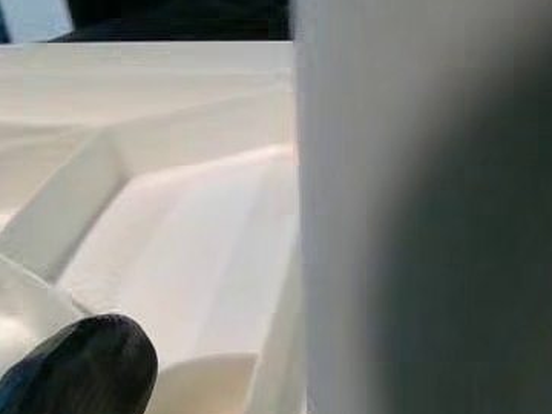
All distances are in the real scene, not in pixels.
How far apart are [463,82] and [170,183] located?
22.0 centimetres

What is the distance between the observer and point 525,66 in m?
0.089

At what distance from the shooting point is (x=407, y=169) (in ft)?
0.346

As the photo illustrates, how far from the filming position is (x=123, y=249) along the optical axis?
25.3 cm

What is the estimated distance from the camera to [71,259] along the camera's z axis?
0.244m

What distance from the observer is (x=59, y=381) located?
0.074m

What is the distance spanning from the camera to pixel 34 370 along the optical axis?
7.7 centimetres

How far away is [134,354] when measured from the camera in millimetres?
88

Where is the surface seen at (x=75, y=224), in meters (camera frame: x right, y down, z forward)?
(-0.085, 0.008, 0.261)

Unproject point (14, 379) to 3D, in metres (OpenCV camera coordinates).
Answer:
(-0.033, 0.022, 0.076)

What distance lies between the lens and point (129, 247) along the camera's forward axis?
0.255 meters

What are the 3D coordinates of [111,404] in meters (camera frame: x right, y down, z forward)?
(-0.021, 0.026, 0.079)

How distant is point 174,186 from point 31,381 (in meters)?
0.229

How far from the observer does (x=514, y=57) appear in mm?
90

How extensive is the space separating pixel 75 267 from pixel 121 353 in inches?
6.36
